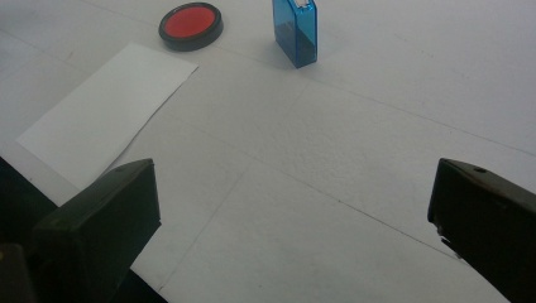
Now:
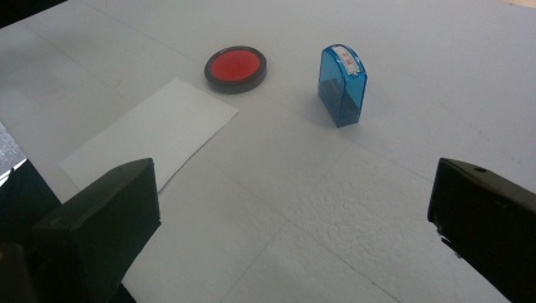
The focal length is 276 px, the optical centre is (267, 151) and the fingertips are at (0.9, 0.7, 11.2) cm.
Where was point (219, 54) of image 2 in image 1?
[172, 13]
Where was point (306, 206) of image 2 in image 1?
[271, 143]
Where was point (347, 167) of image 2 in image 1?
[308, 103]
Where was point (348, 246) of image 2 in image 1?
[314, 173]
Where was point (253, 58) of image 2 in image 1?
[207, 13]
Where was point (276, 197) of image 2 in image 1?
[241, 139]
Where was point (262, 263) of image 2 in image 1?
[232, 199]
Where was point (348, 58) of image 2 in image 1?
out of view
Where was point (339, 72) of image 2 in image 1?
[289, 7]
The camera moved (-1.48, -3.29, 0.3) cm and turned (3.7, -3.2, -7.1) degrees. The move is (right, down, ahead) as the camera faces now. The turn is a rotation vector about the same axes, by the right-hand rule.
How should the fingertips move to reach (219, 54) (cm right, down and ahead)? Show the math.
Match in image 1: (172, 13)
Lens distortion: small
Corrected for the turn = (172, 13) rotated by (-3.7, 3.2, 7.1) degrees = (207, 27)
Shift in y = 27 − 54 = -27 px
Pixels from centre = 27 − 151 = -124 px
Depth = (focal length × move down − pixels from centre × move ahead) ÷ shift = (276 × (-3.29) − (-124) × 0.3) ÷ (-27) = (-908.04 − (-37.2)) ÷ (-27) = -870.84 ÷ (-27) = 32.3 cm
Right of the camera = (x − centre x) × depth ÷ focal length = (219 − 267) × 32.3 ÷ 276 = -5.6 cm
Down from the camera = (y − centre y) × depth ÷ focal length = (54 − 151) × 32.3 ÷ 276 = -11.4 cm
Offset = (right, down, depth) − fingertips = (-5.6, -11.4, 32.3) − (0.9, 0.7, 11.2) = (-6.5, -12.1, 21.1) cm
Between the fingers? no
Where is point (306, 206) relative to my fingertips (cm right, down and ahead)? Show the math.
Match in image 1: (271, 143)
Lens distortion: small
Corrected for the turn = (271, 143) rotated by (-3.7, 3.2, 7.1) degrees = (286, 162)
Shift in y = 162 − 206 = -44 px
Pixels from centre = 162 − 151 = 11 px
Depth = (focal length × move down − pixels from centre × move ahead) ÷ shift = (276 × (-3.29) − 11 × 0.3) ÷ (-44) = (-908.04 − 3.3) ÷ (-44) = -911.34 ÷ (-44) = 20.7 cm
Right of the camera = (x − centre x) × depth ÷ focal length = (306 − 267) × 20.7 ÷ 276 = 2.9 cm
Down from the camera = (y − centre y) × depth ÷ focal length = (206 − 151) × 20.7 ÷ 276 = 4.1 cm
Offset = (right, down, depth) − fingertips = (2.9, 4.1, 20.7) − (0.9, 0.7, 11.2) = (2.0, 3.4, 9.5) cm
Between the fingers? no
